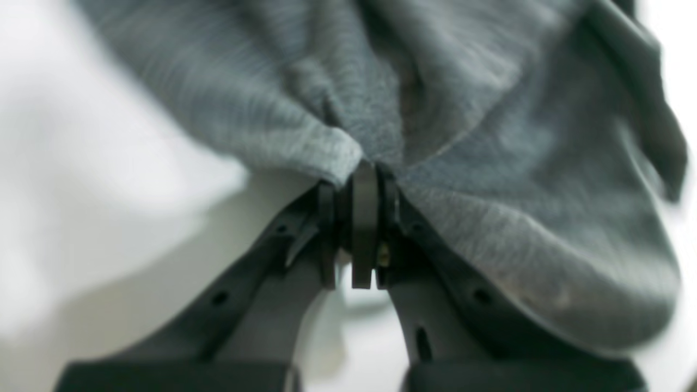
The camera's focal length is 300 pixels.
* **point (159, 376) depth value (inches):** 1.6
